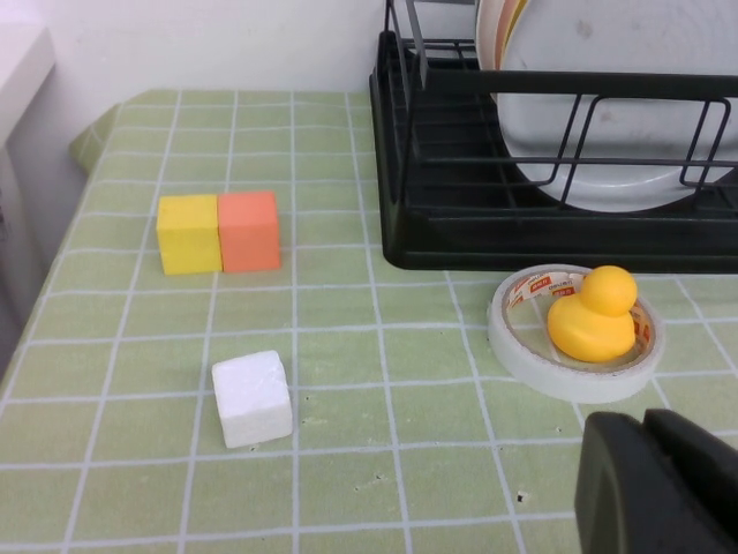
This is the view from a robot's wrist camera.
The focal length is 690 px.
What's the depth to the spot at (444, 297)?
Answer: I'd estimate 45.3 cm.
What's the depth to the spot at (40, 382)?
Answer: I'd estimate 38.5 cm.
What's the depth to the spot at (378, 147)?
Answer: I'd estimate 58.5 cm.
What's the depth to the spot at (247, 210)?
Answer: I'd estimate 45.1 cm.
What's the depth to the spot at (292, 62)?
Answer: I'd estimate 68.7 cm.
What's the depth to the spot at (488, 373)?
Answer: I'd estimate 40.1 cm.
